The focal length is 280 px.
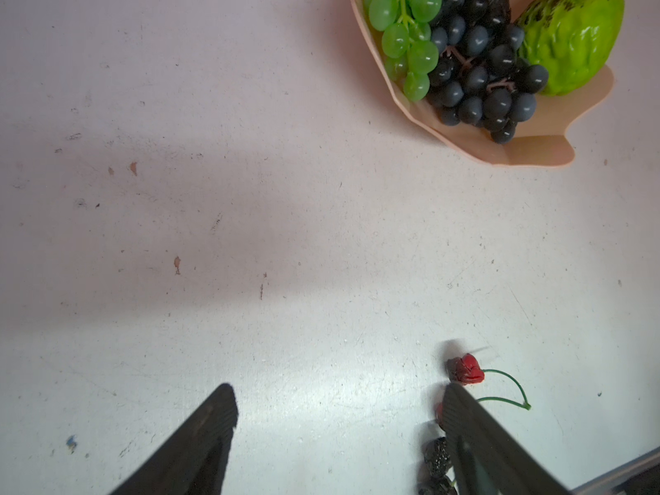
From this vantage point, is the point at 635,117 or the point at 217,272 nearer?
the point at 217,272

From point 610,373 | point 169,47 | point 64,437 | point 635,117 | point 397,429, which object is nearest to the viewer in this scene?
point 64,437

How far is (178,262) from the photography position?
18.6cm

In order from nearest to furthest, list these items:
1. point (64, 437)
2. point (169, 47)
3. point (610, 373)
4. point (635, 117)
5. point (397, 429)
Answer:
1. point (64, 437)
2. point (169, 47)
3. point (397, 429)
4. point (610, 373)
5. point (635, 117)

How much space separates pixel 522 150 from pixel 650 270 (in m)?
0.29

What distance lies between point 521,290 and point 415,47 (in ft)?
0.76

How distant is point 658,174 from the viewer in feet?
1.17

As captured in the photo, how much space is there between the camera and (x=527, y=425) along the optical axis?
264 millimetres

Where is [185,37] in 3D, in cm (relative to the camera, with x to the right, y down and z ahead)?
(-10.1, -13.8, 19.5)

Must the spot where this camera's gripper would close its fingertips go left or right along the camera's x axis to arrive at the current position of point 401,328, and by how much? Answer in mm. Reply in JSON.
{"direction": "right", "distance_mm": 58}

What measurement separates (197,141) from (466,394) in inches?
8.06

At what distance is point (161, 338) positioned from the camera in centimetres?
18.1

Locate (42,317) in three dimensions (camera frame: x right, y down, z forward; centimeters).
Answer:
(-16.4, 3.7, 16.4)

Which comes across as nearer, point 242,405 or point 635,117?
point 242,405

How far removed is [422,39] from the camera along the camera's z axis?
7.13 inches

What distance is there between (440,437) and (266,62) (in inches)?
12.51

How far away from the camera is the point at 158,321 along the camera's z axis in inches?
7.12

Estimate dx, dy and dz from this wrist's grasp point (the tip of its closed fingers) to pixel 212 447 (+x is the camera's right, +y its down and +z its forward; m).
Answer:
(-0.035, 0.003, -0.015)

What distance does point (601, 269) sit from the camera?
0.31 metres

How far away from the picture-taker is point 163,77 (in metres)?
0.19

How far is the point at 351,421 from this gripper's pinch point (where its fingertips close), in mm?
141

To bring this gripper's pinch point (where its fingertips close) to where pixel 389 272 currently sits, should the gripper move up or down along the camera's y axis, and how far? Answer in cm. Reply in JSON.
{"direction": "up", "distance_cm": 3.0}

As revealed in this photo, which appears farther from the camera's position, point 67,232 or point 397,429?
point 397,429

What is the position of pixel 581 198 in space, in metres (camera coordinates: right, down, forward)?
(0.289, -0.053, 0.308)

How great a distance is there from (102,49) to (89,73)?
1.7 centimetres

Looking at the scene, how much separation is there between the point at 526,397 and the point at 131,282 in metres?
0.35

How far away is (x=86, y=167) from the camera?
6.87 inches
